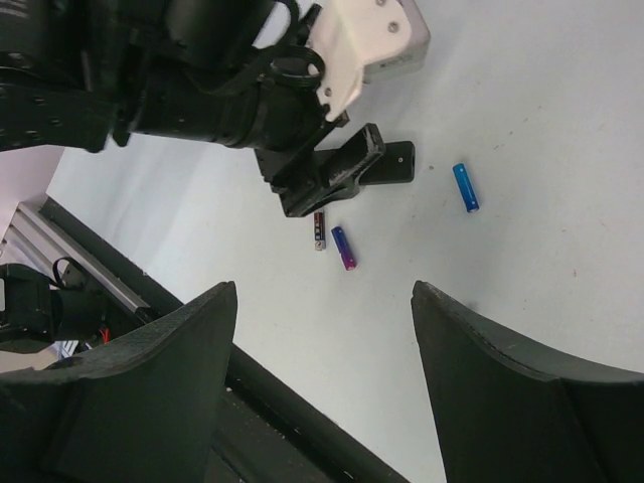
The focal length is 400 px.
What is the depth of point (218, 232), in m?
0.459
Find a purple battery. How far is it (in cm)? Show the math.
Pixel: (349, 262)
Edge pixels: (335, 227), (352, 269)
Size in the image = √((352 - 335)² + (269 - 227)²) = 45 px
Actual size ≈ 4.4 cm
Depth = focal length × actual size / size in the image = 400 × 4.4 / 45 = 39.1 cm
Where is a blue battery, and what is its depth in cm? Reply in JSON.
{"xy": [459, 170], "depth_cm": 33.7}
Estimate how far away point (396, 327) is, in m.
0.348
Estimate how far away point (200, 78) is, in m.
0.204
